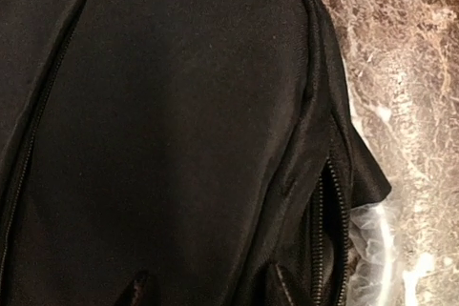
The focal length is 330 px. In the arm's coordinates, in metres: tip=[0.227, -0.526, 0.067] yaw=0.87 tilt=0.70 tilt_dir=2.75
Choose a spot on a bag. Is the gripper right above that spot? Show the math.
Bag: at (131, 111)
Spot straight below the gripper: (214, 281)
Gap right in the image ≈ -0.030 m
Gap up in the image ≈ 0.059 m
Image right, in the arm's axes = (cos(yaw), sin(yaw)) = (cos(0.87), sin(0.87)) = (0.645, 0.764)
Image up, in the arm's axes = (-sin(yaw), cos(yaw)) = (-0.764, 0.645)
Move = gap right × image right + gap up × image up = -0.030 × (0.645, 0.764) + 0.059 × (-0.764, 0.645) = (-0.064, 0.015) m
Target = tip + move = (0.227, -0.526) + (-0.064, 0.015) = (0.163, -0.511) m
Distance to move = √((-0.064)² + 0.015²) = 0.066 m
Lined up (within 0.02 m)? 0.066 ≥ 0.02, so no
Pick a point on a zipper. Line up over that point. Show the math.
Zipper: at (6, 234)
Spot straight below the gripper: (214, 281)
Gap right in the image ≈ -0.095 m
Gap up in the image ≈ 0.007 m
Image right, in the arm's axes = (cos(yaw), sin(yaw)) = (cos(0.87), sin(0.87)) = (0.645, 0.764)
Image up, in the arm's axes = (-sin(yaw), cos(yaw)) = (-0.764, 0.645)
Move = gap right × image right + gap up × image up = -0.095 × (0.645, 0.764) + 0.007 × (-0.764, 0.645) = (-0.067, -0.068) m
Target = tip + move = (0.227, -0.526) + (-0.067, -0.068) = (0.160, -0.594) m
Distance to move = √((-0.067)² + (-0.068)²) = 0.095 m
Lined up to begin with (within 0.02 m)? 0.095 ≥ 0.02, so no
